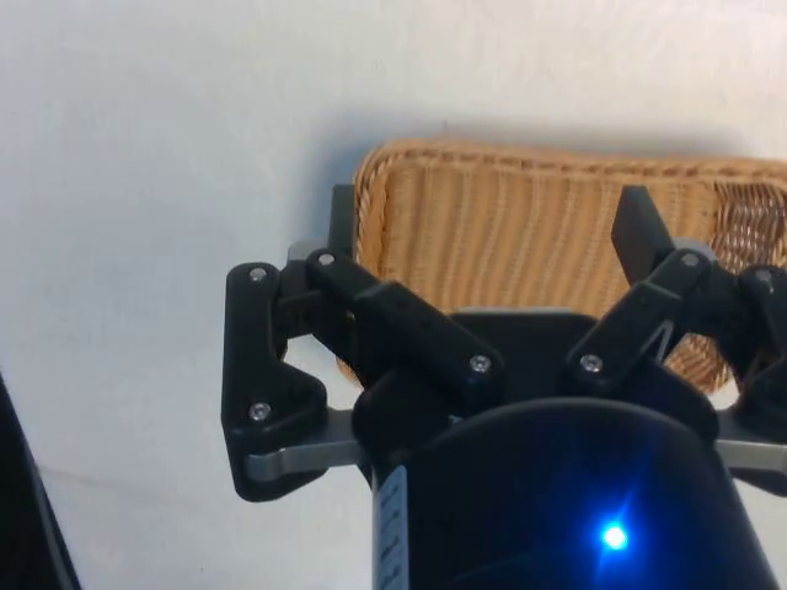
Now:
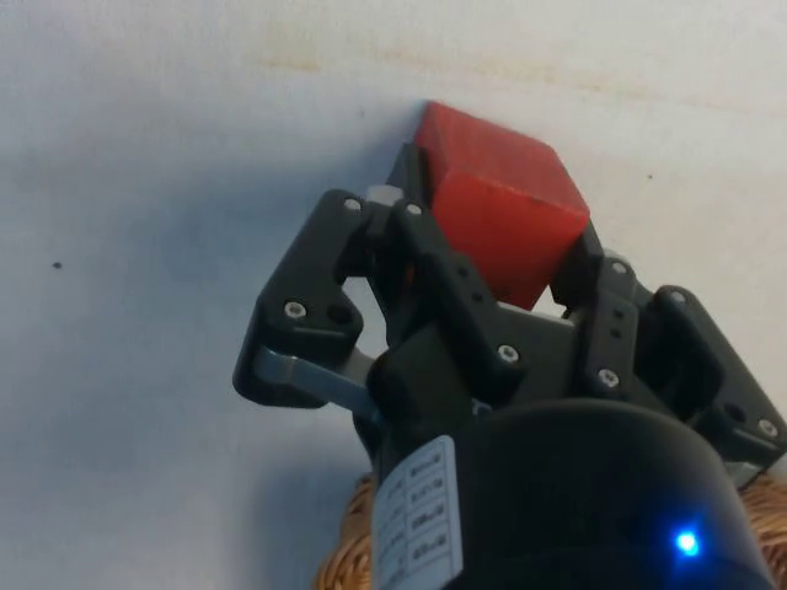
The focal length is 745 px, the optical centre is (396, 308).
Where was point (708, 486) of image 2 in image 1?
on the gripper
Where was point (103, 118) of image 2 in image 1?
out of view
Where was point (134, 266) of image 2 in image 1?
out of view
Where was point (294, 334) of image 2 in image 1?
moved
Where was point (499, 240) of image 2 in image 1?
out of view
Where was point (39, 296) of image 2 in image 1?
out of view
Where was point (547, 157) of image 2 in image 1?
out of view
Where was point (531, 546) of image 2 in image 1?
on the gripper
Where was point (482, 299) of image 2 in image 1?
moved
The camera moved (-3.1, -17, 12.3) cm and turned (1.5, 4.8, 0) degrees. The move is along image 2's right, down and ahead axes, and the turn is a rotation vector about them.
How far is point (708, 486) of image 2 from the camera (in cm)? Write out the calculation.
Same point in image 1: it moves with the camera, so can't triangulate
Depth by eye ≈ 11.5 cm
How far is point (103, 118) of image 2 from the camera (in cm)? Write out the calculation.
Same point in image 1: out of view, so can't triangulate
Depth by eye ≈ 23.8 cm
